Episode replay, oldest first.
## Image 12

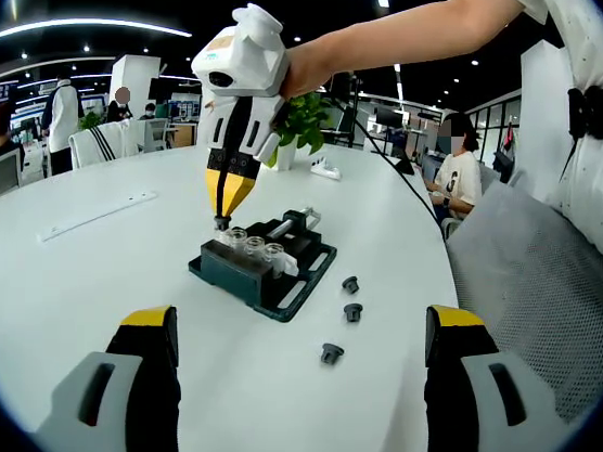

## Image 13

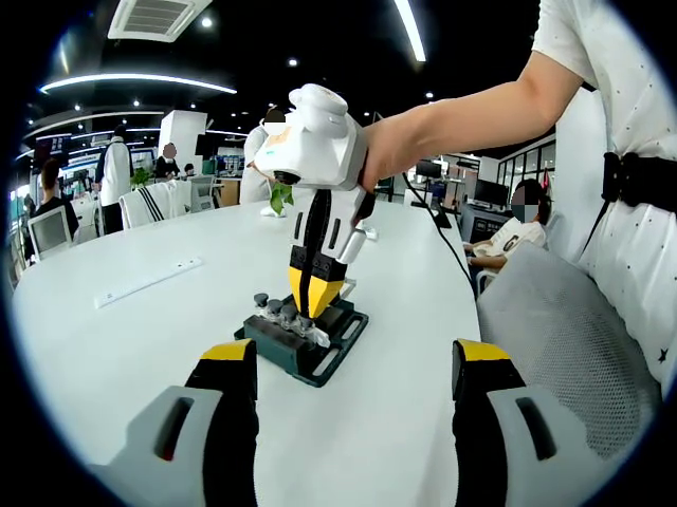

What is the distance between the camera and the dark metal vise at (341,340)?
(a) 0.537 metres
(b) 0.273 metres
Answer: b
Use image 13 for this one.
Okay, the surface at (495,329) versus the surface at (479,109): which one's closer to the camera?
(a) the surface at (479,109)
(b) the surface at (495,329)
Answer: a
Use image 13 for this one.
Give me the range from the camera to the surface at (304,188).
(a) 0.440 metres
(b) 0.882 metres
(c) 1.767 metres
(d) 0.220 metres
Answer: d
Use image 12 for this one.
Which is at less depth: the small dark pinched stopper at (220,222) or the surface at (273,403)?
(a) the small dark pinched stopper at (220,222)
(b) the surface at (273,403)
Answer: b
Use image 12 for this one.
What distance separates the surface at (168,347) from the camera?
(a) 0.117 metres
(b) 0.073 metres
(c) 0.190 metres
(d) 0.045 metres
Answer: b
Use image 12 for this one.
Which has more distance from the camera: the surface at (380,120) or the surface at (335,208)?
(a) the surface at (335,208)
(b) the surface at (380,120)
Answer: b
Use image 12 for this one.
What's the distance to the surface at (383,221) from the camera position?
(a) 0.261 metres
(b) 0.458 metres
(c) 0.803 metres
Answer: b
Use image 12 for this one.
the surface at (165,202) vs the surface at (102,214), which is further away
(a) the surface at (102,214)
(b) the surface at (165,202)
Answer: b
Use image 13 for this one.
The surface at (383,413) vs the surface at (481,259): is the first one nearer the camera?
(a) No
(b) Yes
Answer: b
